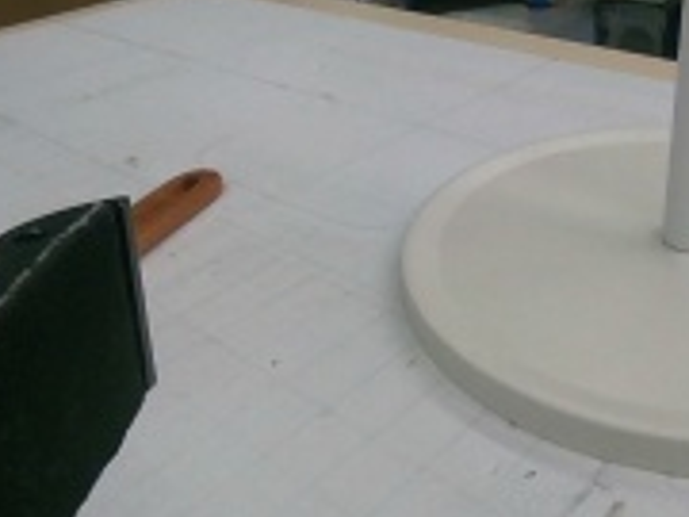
[request] For this image, determine the depth of the spot at column 200, row 97. A rough figure will do. Don't use digits.
[reply] Fifty centimetres
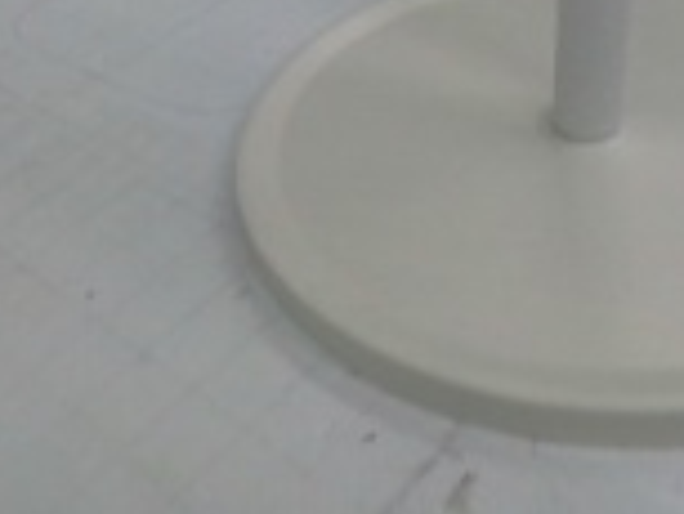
[request] For this image, determine the depth of the spot at column 404, row 328. A rough figure will do. Don't use digits.
[reply] Twenty-three centimetres
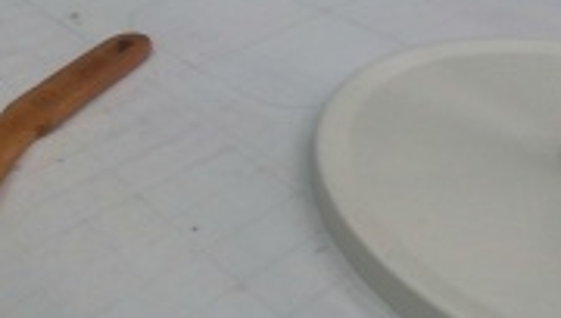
[request] For this image, determine the depth of the spot at column 191, row 76. A rough figure will do. Don't use digits.
[reply] Thirty-three centimetres
